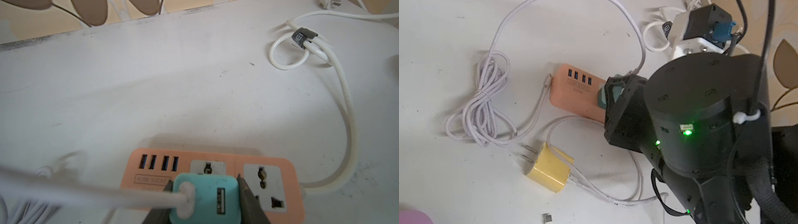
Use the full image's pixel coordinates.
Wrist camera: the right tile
How wide do my fingers need to spread to hold the yellow charger at pixel (549, 168)?

41 mm.

Distance of the yellow charger at pixel (549, 168) relative to the loose connector at pixel (547, 220)?

56 mm.

